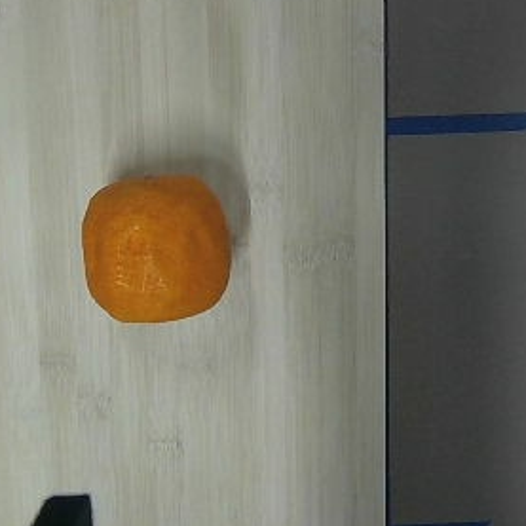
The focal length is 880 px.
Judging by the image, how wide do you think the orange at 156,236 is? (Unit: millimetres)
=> About 68 millimetres
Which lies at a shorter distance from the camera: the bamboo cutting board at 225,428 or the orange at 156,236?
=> The orange
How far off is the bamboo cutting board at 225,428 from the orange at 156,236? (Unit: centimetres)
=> About 14.0 centimetres
